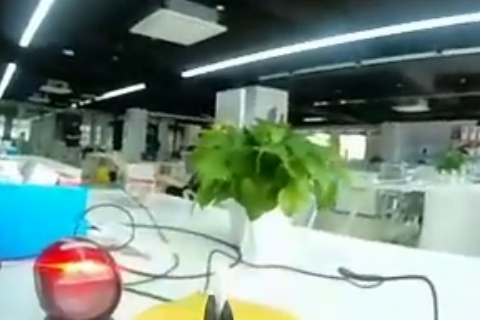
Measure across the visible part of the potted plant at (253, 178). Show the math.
Real span ≈ 23.8 cm
Edges: (219, 203), (309, 140)
Span in the image = √((309 − 219)² + (203 − 140)²) = 110 px
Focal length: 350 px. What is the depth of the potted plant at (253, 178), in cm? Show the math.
Distance = focal length × real span ÷ span in the image = 350 × 23.8 ÷ 110 = 75.7 cm
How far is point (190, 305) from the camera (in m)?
0.094
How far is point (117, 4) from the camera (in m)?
3.924
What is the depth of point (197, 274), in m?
0.622
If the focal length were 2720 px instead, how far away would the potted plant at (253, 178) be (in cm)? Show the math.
Distance = focal length × real span ÷ span in the image = 2720 × 23.8 ÷ 110 = 588.5 cm
